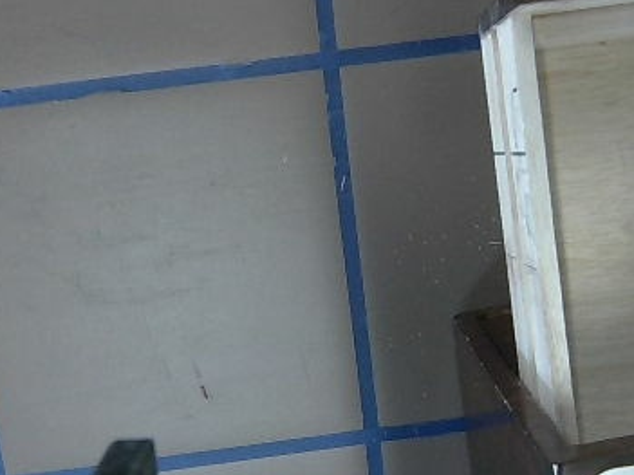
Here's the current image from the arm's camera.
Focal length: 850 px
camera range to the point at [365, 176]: 0.509 meters
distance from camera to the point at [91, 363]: 0.528 meters
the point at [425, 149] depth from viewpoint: 0.507 meters
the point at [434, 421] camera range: 0.537 meters
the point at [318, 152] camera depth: 0.507 meters
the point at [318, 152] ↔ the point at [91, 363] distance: 0.192 meters
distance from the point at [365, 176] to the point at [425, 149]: 0.039 meters
